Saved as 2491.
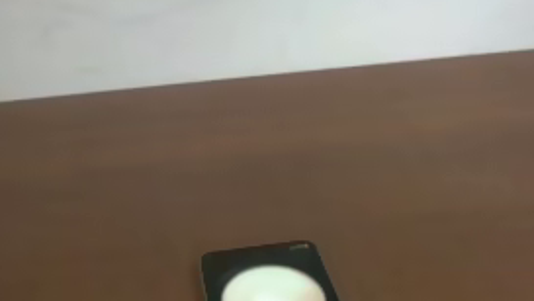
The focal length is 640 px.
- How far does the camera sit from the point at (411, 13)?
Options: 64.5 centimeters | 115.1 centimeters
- 64.5 centimeters
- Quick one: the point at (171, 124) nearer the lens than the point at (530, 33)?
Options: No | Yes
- Yes
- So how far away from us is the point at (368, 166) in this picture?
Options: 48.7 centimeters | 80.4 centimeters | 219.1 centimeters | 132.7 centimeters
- 48.7 centimeters
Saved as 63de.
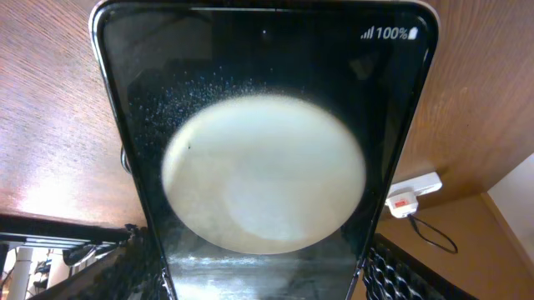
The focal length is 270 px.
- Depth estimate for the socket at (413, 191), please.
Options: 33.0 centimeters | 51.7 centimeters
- 51.7 centimeters
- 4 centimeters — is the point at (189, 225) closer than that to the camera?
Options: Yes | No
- No
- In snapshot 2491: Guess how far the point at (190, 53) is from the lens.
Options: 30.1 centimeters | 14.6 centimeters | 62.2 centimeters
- 62.2 centimeters
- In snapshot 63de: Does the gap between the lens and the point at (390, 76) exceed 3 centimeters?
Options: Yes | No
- Yes
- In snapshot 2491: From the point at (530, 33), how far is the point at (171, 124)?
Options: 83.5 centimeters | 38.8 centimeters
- 38.8 centimeters
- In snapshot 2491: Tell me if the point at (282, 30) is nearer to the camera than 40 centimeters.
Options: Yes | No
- No
